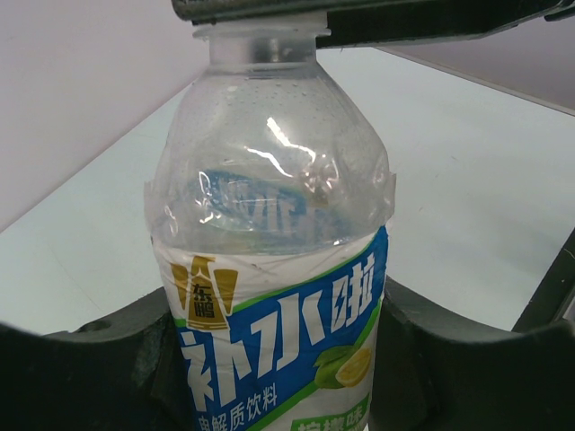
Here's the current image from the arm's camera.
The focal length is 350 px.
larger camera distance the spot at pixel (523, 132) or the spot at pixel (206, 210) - The spot at pixel (523, 132).
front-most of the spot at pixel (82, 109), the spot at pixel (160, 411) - The spot at pixel (160, 411).
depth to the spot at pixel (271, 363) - 0.083 metres.
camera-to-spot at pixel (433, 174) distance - 0.516 metres.
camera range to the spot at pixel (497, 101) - 0.568 metres.
